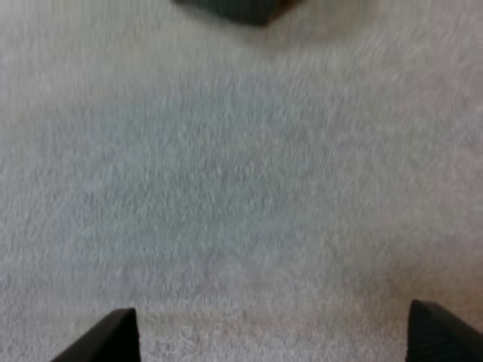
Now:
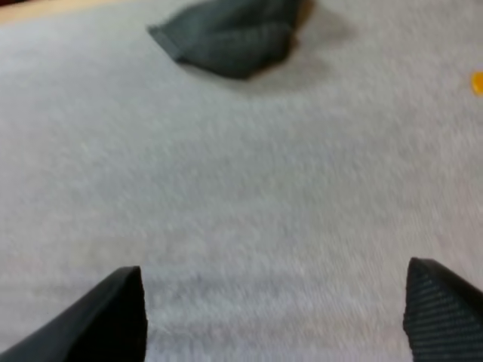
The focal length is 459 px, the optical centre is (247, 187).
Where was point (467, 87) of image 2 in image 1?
out of view
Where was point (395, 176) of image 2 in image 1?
[463, 176]
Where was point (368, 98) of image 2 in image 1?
[427, 53]
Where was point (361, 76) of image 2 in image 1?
[416, 15]
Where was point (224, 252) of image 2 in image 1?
[267, 277]
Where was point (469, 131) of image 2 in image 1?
out of view
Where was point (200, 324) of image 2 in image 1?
out of view
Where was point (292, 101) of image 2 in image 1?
[327, 60]
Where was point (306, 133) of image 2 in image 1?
[348, 112]
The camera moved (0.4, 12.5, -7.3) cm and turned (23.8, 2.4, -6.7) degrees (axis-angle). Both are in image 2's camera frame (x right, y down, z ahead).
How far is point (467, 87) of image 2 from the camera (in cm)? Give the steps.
Match in image 1: out of view, so can't triangulate
Estimated depth ≈ 35.7 cm
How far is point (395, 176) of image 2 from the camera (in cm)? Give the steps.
Match in image 1: (463, 176)
Lens distortion: small
Corrected for the turn = (463, 176) rotated by (-23.8, -2.4, 6.7) degrees = (447, 402)
Disparity in y = 402 - 176 = 226 px
Pixels from centre = 402 - 187 = 215 px
Depth = (focal length · move down - pixels from centre · move ahead) / disparity = (459 · 12.5 - 215 · (-7.3)) / 226 = (5737.5 - (-1569.5)) / 226 = 7307 / 226 = 32.3 cm
